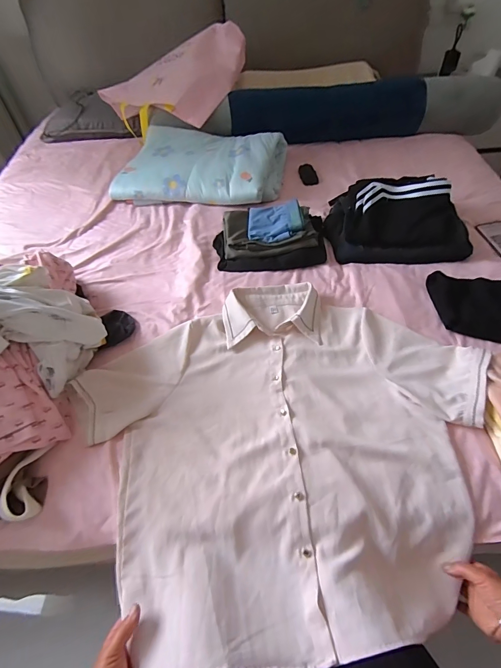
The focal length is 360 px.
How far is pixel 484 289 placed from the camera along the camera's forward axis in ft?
2.441

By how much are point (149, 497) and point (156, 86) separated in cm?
142.9

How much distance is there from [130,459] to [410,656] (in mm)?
479

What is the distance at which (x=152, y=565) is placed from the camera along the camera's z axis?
53.2 cm

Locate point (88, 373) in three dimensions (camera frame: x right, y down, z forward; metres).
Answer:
(-0.321, 0.078, 0.712)

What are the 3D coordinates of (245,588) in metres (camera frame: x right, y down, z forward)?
(-0.006, 0.352, 0.497)

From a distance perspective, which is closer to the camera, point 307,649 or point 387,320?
point 307,649

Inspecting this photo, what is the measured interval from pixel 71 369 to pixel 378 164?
1.149 meters

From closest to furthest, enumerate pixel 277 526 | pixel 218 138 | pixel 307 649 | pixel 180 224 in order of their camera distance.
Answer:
pixel 307 649 → pixel 277 526 → pixel 180 224 → pixel 218 138

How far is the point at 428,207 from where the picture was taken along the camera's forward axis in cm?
87.7

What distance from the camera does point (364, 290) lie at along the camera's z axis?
83.5 cm

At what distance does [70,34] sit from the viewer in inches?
62.82

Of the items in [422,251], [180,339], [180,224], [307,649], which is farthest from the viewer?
[180,224]

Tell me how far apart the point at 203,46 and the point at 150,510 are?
1.538m

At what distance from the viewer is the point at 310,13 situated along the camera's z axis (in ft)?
5.334

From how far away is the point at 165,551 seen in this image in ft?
1.770

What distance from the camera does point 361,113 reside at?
132.6 cm

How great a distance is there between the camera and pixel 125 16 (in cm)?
161.2

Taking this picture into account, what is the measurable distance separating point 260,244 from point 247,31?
1.437m

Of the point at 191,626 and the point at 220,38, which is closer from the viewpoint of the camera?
the point at 191,626

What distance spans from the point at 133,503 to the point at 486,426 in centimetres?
59.3

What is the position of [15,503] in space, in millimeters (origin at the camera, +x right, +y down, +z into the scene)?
(-366, 264, 560)

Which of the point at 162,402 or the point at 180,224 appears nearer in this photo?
the point at 162,402
